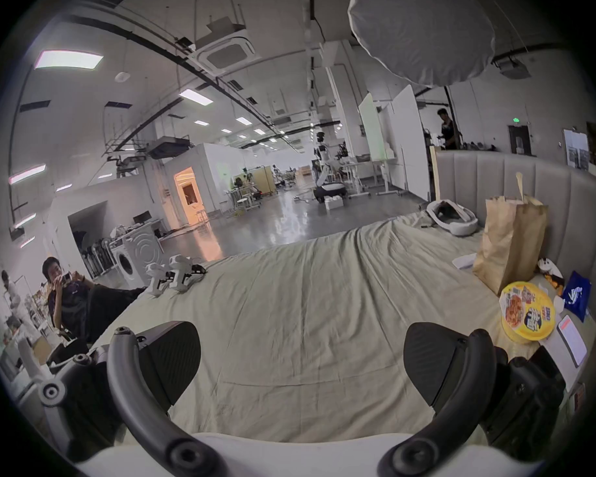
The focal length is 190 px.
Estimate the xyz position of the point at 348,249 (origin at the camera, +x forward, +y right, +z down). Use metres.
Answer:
(0.794, 0.223, 0.049)

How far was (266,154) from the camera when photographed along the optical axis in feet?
22.10

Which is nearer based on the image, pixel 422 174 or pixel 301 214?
pixel 422 174

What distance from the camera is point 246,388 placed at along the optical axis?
31.1cm

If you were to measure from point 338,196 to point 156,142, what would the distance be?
6332mm

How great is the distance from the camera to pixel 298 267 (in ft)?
2.54

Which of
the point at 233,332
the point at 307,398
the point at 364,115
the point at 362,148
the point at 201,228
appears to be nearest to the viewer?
the point at 307,398

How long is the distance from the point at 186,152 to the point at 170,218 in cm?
273.2

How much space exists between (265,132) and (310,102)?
2.20 meters

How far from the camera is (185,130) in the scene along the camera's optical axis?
18.292 feet

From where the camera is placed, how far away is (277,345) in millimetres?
418

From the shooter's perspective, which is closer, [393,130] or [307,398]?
[307,398]

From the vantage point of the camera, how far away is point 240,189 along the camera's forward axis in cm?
617.3

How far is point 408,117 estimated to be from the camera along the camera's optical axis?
2.06 m

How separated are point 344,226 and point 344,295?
206.4 cm

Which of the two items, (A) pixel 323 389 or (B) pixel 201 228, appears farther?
(B) pixel 201 228

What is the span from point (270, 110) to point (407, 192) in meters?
6.25

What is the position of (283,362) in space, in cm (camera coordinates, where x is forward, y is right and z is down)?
(36.6, -3.6, 28.7)

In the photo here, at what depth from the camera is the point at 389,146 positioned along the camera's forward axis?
3100 mm

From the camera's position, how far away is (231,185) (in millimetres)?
6821

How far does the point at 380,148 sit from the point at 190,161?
670.4cm

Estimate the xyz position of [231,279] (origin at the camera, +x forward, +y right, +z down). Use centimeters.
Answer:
(80.9, -30.5, 19.1)

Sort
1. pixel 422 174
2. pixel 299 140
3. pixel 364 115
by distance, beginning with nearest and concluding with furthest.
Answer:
pixel 422 174 → pixel 364 115 → pixel 299 140
